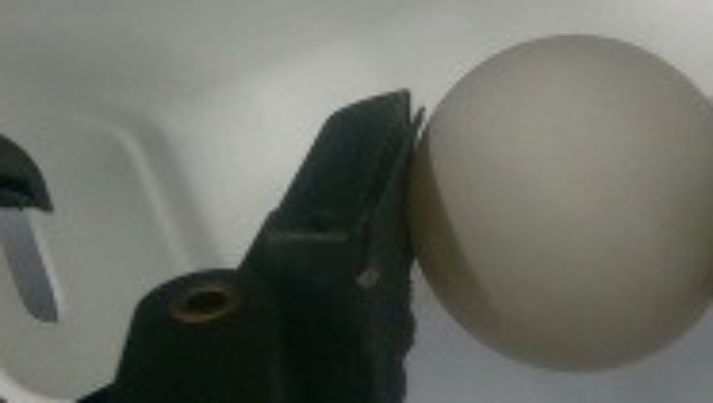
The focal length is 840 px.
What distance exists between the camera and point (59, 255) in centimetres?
21.8

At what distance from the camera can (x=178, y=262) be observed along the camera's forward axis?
0.266m

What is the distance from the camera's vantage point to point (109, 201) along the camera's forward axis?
0.259m

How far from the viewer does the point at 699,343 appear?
249 mm

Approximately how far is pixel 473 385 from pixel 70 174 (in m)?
0.129

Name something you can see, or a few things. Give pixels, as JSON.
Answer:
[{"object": "white ball", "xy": [573, 197]}]

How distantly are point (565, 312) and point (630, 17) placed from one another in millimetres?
218

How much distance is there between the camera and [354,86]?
0.278m

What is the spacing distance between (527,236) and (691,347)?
0.624ft

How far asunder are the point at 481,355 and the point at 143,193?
0.375 feet

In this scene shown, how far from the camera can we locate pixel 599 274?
8.3 cm

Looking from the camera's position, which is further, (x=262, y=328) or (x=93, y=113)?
(x=93, y=113)

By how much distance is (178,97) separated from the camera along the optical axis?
271 millimetres

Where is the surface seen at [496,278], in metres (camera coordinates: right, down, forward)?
(0.015, 0.008, 0.088)

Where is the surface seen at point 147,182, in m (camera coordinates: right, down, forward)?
(-0.063, -0.007, 0.271)

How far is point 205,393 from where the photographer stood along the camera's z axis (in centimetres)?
6.3

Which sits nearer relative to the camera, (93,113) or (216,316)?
(216,316)

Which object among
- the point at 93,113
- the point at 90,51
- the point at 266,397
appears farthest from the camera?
the point at 93,113
